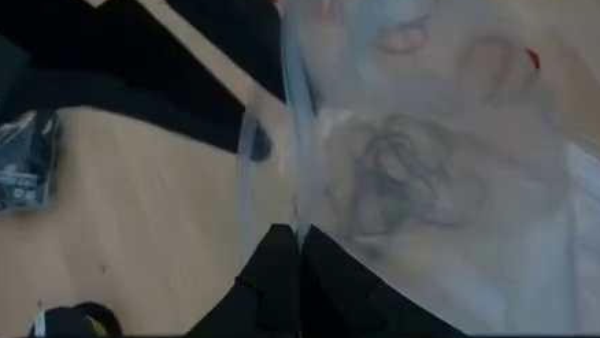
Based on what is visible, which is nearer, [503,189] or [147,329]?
[503,189]

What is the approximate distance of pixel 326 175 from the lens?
0.338m

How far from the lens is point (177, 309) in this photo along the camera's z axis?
345 millimetres

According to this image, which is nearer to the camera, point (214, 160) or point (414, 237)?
point (414, 237)

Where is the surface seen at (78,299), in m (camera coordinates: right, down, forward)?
(-0.190, 0.112, 0.364)

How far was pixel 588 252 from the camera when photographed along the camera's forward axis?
0.297 m

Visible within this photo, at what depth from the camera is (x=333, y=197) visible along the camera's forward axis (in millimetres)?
335

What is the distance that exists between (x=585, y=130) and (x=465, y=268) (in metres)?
0.122

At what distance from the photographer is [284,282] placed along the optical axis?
74 mm

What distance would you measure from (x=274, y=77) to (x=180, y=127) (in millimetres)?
34

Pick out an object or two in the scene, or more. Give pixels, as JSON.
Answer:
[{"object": "clear plastic bag", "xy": [436, 175]}]

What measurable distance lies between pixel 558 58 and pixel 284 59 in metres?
0.277

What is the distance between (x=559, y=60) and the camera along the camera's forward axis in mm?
322

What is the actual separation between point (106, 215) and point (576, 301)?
0.353m

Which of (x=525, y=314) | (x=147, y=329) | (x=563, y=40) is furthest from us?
(x=147, y=329)

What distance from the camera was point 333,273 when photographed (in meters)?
0.079

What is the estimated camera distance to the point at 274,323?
6.1 cm

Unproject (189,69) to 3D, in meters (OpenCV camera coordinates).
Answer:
(-0.036, -0.032, 0.140)
